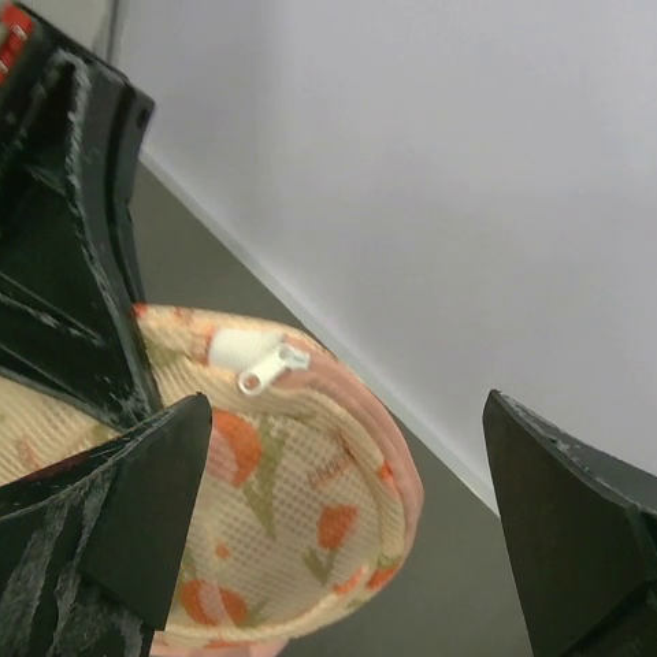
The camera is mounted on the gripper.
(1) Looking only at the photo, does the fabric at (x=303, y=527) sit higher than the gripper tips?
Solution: no
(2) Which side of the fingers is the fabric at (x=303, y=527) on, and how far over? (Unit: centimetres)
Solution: left: 1.9
